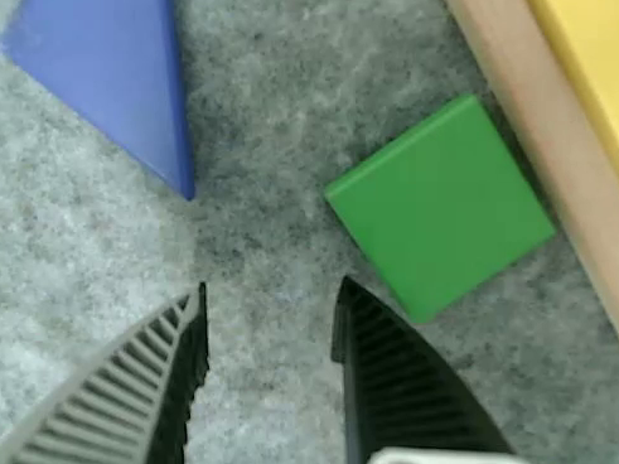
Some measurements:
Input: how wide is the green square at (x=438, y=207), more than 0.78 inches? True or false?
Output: true
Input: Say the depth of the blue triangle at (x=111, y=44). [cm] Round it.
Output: 11 centimetres
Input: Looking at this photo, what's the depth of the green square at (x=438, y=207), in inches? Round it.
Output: 5 inches
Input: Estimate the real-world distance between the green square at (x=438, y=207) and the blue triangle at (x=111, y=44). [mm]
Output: 73 millimetres
